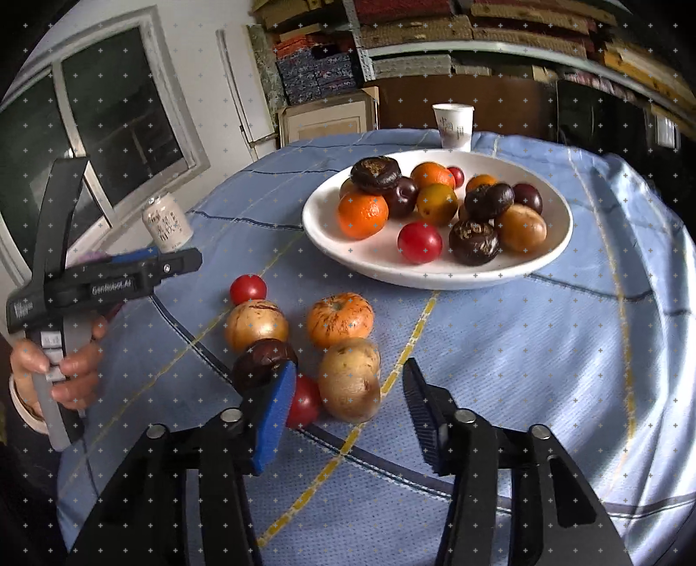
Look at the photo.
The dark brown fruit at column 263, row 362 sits 133 millimetres from the camera.
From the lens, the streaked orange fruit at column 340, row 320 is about 151 millimetres away.
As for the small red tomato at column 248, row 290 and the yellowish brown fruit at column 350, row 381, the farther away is the small red tomato.
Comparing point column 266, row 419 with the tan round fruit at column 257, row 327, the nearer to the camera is point column 266, row 419.
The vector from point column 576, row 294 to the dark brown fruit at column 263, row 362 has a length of 223 millimetres.
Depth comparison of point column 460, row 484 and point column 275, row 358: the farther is point column 275, row 358.
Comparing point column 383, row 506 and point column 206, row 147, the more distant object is point column 206, row 147.
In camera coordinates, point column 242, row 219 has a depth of 356 millimetres.
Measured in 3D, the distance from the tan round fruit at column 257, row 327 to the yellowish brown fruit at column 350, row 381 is 75 millimetres.
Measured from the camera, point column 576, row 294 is 152 millimetres away.
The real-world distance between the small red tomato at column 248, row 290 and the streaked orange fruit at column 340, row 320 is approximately 90 millimetres.
